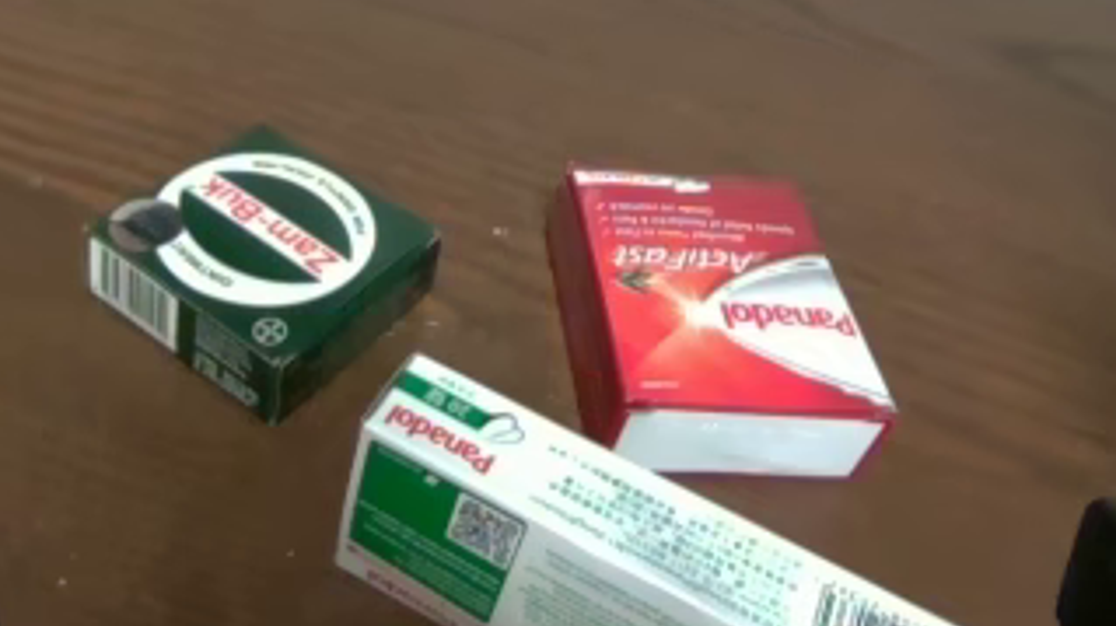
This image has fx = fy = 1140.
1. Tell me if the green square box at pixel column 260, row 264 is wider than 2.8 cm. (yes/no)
yes
